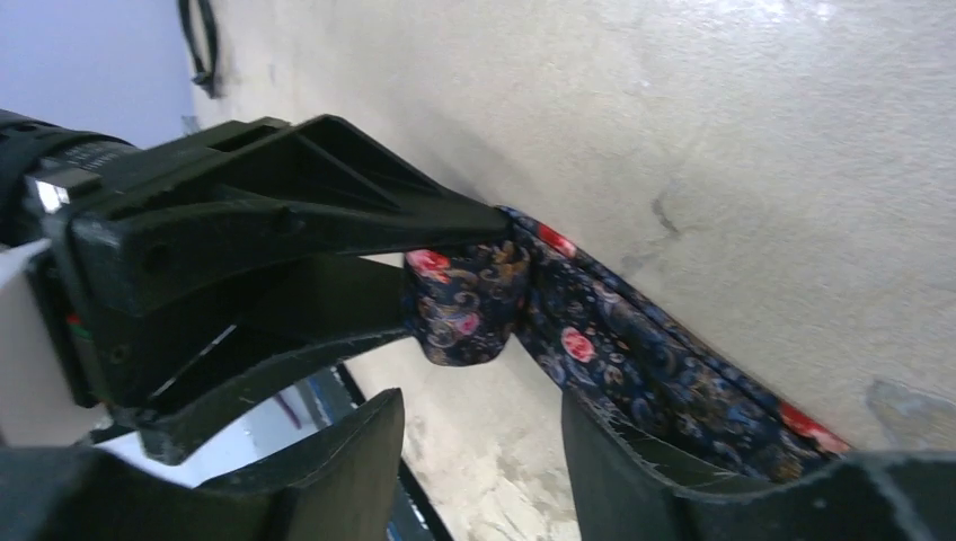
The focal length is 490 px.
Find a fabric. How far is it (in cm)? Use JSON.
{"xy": [525, 286], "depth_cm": 17.4}
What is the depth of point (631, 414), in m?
0.15
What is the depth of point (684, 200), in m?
0.13
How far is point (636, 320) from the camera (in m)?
0.14
